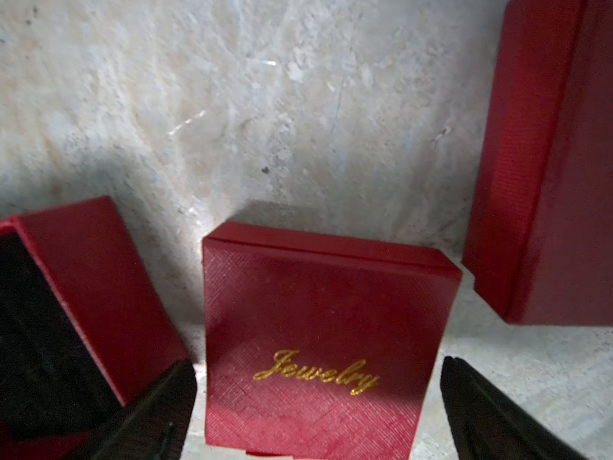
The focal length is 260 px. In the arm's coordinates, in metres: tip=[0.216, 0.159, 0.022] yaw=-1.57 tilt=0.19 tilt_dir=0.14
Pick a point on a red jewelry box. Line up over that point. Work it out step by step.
Red jewelry box: at (325, 312)
Spot straight below the gripper: (314, 374)
Gap right in the image ≈ 0.003 m
Gap up in the image ≈ 0.027 m
Image right, in the arm's axes = (cos(yaw), sin(yaw)) = (cos(-1.57), sin(-1.57)) = (0.001, -1.000)
Image up, in the arm's axes = (-sin(yaw), cos(yaw)) = (1.000, 0.001)
Move = gap right * image right + gap up * image up = 0.003 * (0.001, -1.000) + 0.027 * (1.000, 0.001) = (0.027, -0.003) m
Target = tip + move = (0.216, 0.159) + (0.027, -0.003) = (0.243, 0.156) m
Length of the move = sqrt(0.027^2 + (-0.003)^2) = 0.027 m
Lined up already (within 0.02 m)? 0.027 >= 0.02, so no
